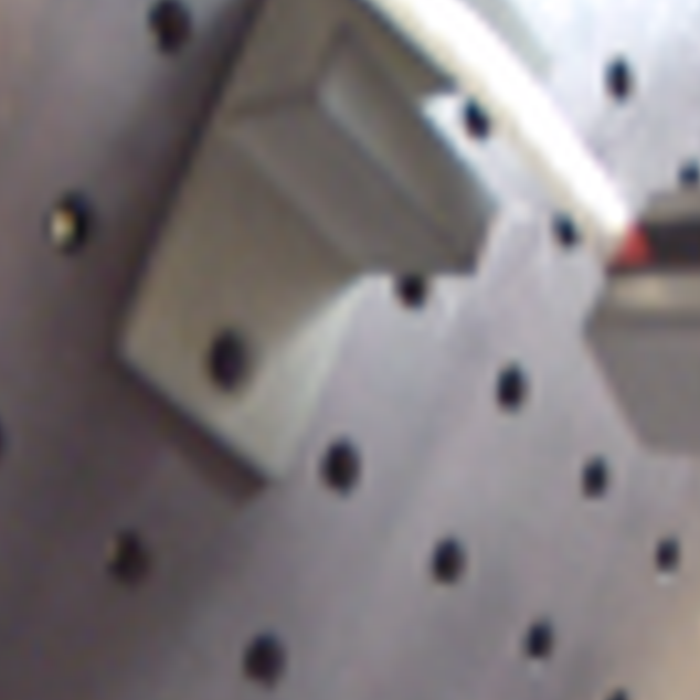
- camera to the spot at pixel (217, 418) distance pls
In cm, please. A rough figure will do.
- 15 cm
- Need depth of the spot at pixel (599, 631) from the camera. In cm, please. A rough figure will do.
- 20 cm
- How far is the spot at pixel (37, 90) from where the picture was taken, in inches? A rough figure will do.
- 6 in
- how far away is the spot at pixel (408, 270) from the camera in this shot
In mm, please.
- 156 mm
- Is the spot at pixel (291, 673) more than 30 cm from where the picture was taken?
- nope
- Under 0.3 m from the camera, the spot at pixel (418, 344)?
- yep
